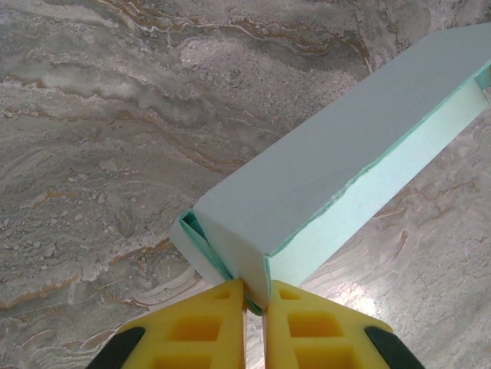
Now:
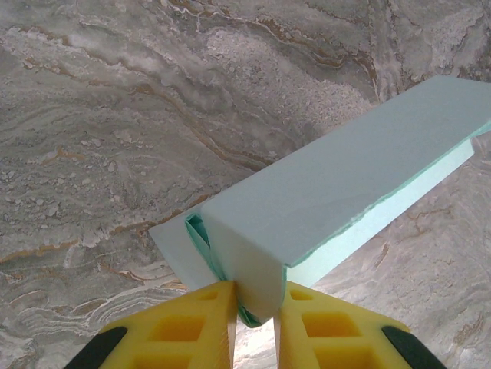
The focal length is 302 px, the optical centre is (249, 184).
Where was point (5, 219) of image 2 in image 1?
[6, 266]
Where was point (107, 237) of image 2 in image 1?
[106, 269]
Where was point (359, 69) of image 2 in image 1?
[348, 50]
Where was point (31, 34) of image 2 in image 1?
[6, 83]
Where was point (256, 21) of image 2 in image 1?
[229, 24]
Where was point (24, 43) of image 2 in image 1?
[1, 93]
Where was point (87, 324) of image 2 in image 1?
hidden
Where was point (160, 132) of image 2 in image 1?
[145, 156]
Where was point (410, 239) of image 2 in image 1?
[430, 221]
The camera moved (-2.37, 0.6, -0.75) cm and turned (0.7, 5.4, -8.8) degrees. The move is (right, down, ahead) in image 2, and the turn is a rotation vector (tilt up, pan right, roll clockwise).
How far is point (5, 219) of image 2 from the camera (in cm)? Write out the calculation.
Same point in image 1: (6, 266)
Lens distortion: small
With the camera's turn undone = (6, 266) rotated by (-0.7, -5.4, 8.8) degrees = (-57, 233)
Disparity in x = -57 - 5 = -62 px
Pixels from centre = -57 - 249 = -306 px
Depth = (focal length * move right - pixels from centre * move ahead) / disparity = (302 * (-2.37) - (-306) * (-0.75)) / (-62) = (-715.74 - 229.5) / (-62) = -945.24 / (-62) = 15.2 cm
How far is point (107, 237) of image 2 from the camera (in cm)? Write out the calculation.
Same point in image 1: (106, 269)
Lens distortion: small
With the camera's turn undone = (106, 269) rotated by (-0.7, -5.4, 8.8) degrees = (56, 251)
Disparity in x = 56 - 107 = -51 px
Pixels from centre = 56 - 249 = -193 px
Depth = (focal length * move right - pixels from centre * move ahead) / disparity = (302 * (-2.37) - (-193) * (-0.75)) / (-51) = (-715.74 - 144.75) / (-51) = -860.49 / (-51) = 16.9 cm
